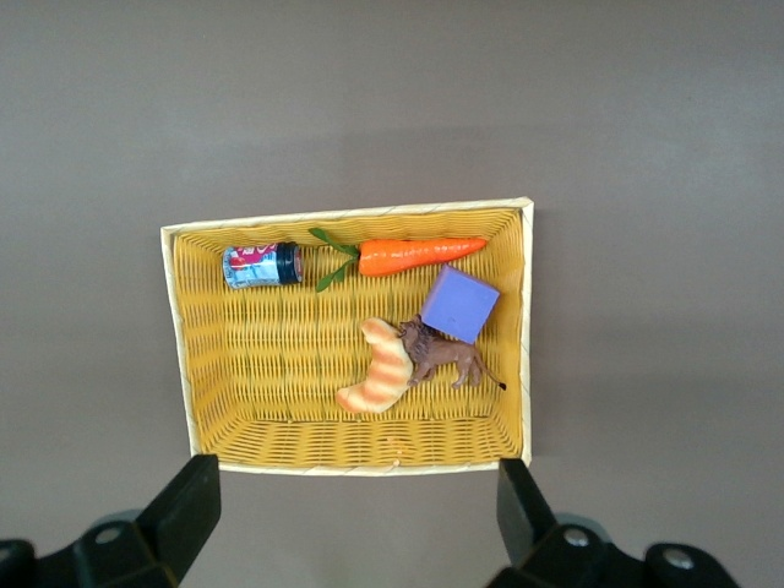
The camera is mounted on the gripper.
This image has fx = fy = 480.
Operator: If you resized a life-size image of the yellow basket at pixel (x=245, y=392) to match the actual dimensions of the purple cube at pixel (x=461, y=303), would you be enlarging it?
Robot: no
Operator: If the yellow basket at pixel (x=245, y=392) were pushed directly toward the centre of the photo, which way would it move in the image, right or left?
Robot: right
